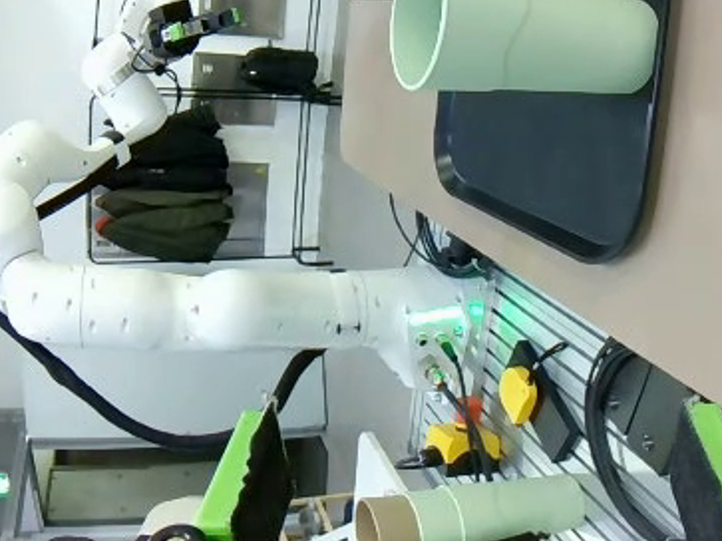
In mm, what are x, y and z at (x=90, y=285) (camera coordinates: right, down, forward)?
(-353, 23, 895)

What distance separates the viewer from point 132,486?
5.713m

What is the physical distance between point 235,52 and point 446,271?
137.46 inches

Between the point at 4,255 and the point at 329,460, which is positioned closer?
the point at 4,255

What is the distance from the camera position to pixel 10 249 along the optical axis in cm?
89.5

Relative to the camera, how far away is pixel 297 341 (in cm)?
96.0

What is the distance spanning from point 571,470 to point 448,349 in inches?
10.75

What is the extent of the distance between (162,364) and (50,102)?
1797 millimetres

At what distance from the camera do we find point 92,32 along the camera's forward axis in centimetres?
393.7

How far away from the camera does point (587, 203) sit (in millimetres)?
508

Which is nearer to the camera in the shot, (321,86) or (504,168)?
(504,168)

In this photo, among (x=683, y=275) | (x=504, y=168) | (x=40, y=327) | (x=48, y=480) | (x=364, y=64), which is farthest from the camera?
(x=48, y=480)

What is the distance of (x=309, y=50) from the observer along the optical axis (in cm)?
420.5

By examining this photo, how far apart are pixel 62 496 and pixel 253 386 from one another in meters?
2.229

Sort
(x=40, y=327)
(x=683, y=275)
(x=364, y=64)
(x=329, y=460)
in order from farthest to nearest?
(x=329, y=460) → (x=364, y=64) → (x=40, y=327) → (x=683, y=275)

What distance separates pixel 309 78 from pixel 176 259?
1.339 metres

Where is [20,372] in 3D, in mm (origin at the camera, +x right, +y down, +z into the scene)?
(-2323, 712, 4512)

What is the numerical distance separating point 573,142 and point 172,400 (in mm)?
4485

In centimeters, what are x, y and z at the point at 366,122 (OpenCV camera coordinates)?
(0.6, -20.9, 100.7)

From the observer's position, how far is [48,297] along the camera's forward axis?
0.878 m

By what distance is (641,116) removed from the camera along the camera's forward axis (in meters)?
0.444

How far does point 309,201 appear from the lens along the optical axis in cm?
455.1

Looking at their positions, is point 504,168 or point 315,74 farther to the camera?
point 315,74
